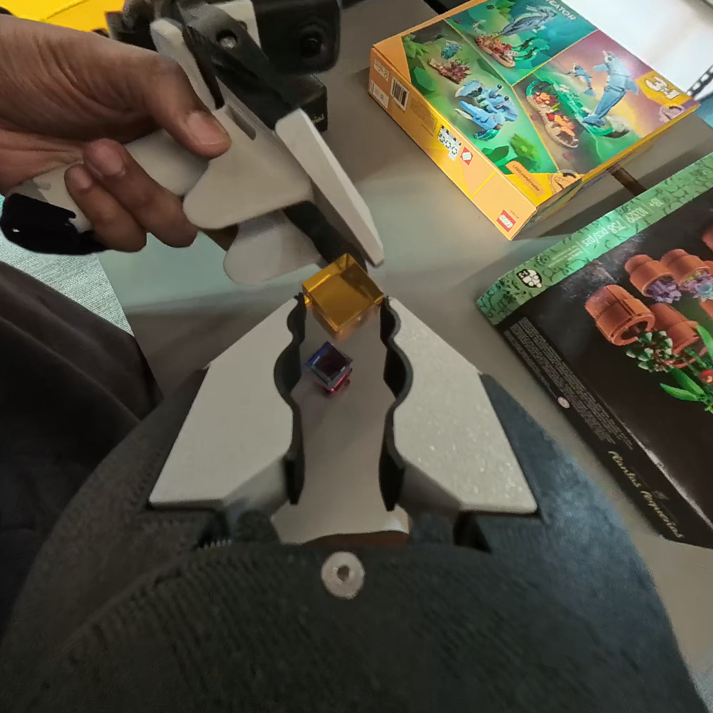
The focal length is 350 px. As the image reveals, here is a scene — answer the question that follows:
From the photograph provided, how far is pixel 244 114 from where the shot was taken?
135 mm

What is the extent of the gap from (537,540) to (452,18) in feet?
1.909

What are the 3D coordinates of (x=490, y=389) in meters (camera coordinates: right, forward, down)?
(0.033, 0.090, 0.007)

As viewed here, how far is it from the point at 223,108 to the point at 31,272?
137.7cm

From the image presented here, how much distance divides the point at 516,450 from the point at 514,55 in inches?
20.54

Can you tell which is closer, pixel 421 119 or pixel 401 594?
pixel 401 594

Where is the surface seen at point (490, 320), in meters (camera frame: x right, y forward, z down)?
(0.142, 0.378, -0.041)

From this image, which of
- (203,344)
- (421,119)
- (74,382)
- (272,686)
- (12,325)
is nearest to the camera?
(272,686)

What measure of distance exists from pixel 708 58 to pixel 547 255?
78.47 inches

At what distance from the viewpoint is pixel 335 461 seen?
334 mm

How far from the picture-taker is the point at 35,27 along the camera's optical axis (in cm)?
12.0

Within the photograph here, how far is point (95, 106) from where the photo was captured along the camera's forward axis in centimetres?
13.3

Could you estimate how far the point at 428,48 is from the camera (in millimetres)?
397

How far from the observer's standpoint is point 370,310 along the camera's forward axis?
5.93 inches

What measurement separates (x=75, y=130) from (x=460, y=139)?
1.189 ft

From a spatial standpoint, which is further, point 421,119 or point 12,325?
point 421,119

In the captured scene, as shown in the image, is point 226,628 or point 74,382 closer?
point 226,628

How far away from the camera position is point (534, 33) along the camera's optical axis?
1.347ft

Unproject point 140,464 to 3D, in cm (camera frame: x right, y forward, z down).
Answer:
(-4.2, 7.0, 2.1)

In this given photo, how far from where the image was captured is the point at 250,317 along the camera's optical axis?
365mm

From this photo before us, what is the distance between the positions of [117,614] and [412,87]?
1.615 feet

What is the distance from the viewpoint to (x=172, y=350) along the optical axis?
1.152ft

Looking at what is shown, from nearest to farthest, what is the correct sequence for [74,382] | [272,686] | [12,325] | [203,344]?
[272,686], [12,325], [74,382], [203,344]
